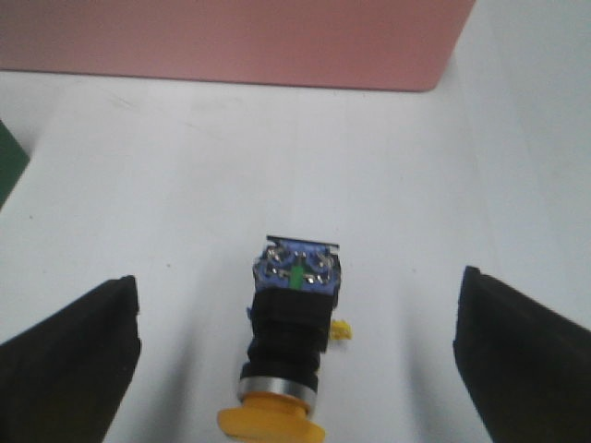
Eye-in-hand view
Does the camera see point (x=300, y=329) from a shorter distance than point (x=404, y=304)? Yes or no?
Yes

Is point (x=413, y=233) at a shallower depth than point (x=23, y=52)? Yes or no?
Yes

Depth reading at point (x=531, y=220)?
233 mm

